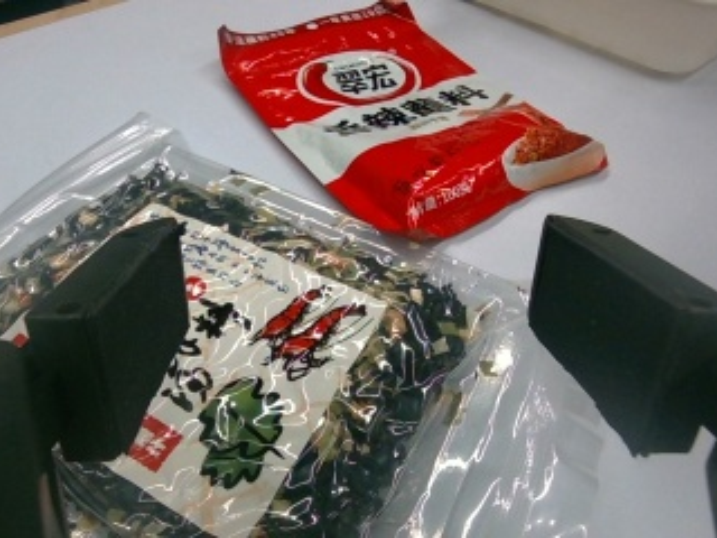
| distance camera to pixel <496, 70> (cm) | 34.1 |
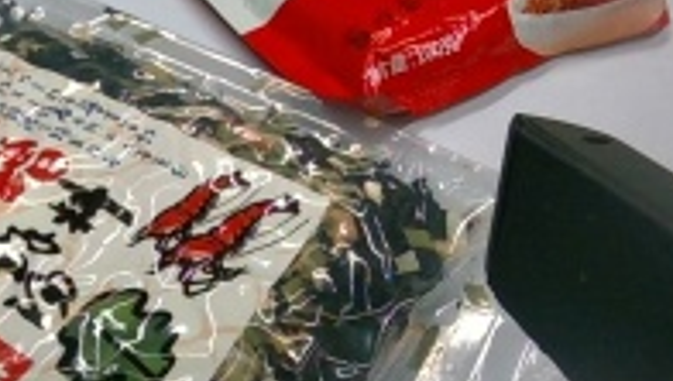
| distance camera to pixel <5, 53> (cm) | 22.3 |
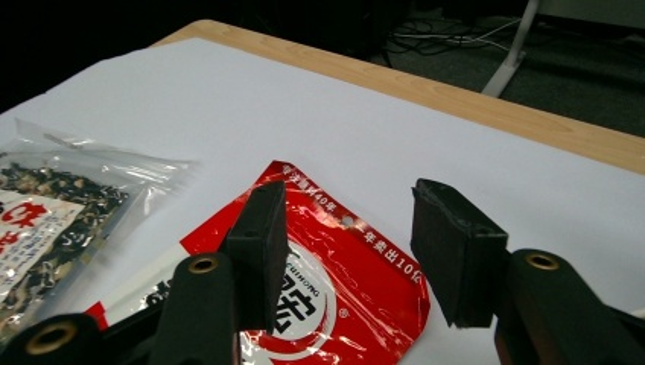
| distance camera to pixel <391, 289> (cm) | 19.9 |
